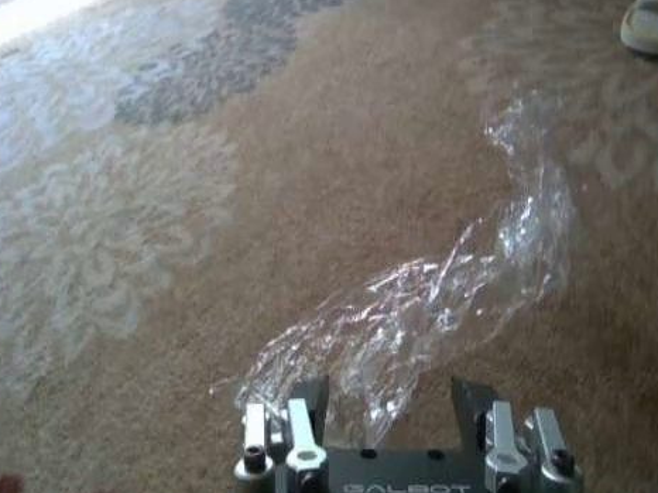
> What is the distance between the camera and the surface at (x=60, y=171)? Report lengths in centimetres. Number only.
58.9
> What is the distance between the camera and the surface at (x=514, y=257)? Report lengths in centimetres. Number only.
27.2
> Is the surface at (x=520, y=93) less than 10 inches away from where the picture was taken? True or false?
False.
